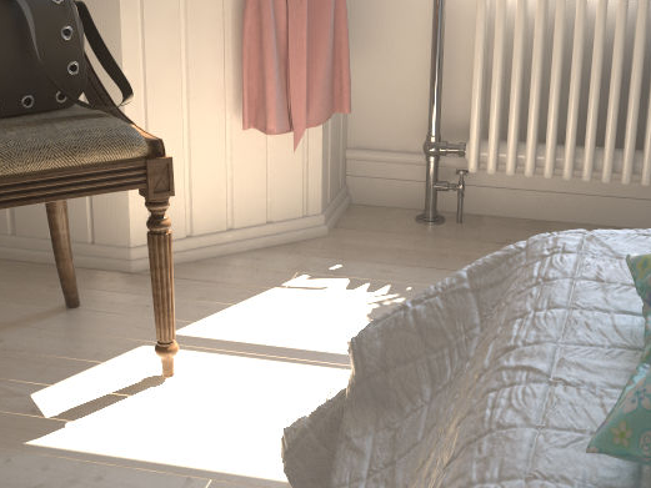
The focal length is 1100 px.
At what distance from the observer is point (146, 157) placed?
194 cm

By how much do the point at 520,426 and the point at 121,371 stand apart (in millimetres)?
1308

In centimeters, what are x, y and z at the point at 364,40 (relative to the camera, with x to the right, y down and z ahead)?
(10, -54, 293)

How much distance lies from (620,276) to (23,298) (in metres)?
1.57

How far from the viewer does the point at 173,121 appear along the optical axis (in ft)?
8.27

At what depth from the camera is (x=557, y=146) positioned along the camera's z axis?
279 centimetres

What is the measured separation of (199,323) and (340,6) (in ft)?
2.86

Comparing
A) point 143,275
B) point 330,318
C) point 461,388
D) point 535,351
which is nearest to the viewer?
point 535,351

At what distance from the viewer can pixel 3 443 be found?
1.83m

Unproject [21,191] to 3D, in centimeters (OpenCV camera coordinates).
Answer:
(-50, -9, 183)

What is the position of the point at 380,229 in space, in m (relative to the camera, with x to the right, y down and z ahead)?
(0.14, -0.04, 2.88)

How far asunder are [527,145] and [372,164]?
47 centimetres

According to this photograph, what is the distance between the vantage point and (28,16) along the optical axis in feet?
6.13

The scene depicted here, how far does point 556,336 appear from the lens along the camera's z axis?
105 centimetres

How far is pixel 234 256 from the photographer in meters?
2.67

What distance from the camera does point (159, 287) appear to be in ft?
6.56

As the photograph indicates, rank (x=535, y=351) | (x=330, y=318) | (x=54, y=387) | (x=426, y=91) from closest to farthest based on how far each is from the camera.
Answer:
(x=535, y=351)
(x=54, y=387)
(x=330, y=318)
(x=426, y=91)

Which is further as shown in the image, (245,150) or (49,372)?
(245,150)

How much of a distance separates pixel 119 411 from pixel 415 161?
1.31 m

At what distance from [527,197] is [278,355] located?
107cm

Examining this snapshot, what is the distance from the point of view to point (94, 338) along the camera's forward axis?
7.27ft

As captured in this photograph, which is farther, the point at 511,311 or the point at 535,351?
the point at 511,311

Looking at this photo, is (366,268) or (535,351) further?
(366,268)
